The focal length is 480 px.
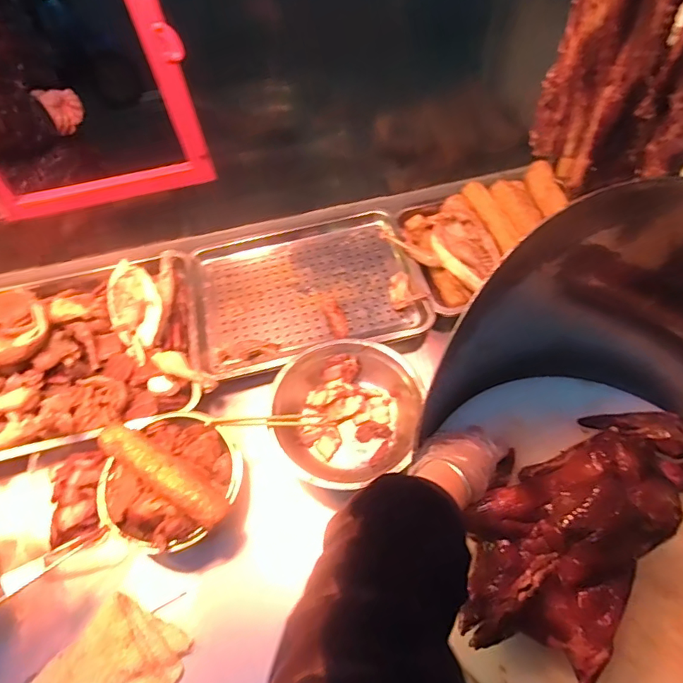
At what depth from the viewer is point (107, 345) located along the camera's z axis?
0.82 meters

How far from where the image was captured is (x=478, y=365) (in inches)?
25.20

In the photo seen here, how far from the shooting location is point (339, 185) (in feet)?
4.77

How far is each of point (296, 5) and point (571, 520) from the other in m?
1.43

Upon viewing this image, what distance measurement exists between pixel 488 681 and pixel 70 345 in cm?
76.1

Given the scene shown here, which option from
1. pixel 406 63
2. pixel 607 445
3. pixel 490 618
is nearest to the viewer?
pixel 490 618

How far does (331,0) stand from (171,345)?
3.524 ft

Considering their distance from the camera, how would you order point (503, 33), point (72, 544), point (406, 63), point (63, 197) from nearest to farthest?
point (72, 544)
point (63, 197)
point (503, 33)
point (406, 63)

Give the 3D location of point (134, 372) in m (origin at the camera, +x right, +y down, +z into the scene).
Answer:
(-0.334, 0.050, 0.772)

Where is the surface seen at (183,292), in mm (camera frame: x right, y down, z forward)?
(-279, -87, 848)

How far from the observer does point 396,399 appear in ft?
2.41

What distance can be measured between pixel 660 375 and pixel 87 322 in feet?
2.95

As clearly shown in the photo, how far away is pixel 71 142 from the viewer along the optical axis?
124.3 cm

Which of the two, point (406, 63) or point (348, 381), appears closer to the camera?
point (348, 381)

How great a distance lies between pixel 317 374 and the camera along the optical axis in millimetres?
765

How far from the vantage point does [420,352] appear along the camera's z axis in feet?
2.75

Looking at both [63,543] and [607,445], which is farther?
[63,543]

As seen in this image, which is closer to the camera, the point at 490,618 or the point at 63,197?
the point at 490,618

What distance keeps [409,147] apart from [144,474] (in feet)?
2.52

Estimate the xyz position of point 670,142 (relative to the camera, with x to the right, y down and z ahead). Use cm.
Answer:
(28.8, -17.4, 41.9)

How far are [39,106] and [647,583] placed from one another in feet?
4.65

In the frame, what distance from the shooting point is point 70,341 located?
80.4 cm

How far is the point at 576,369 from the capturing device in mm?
705
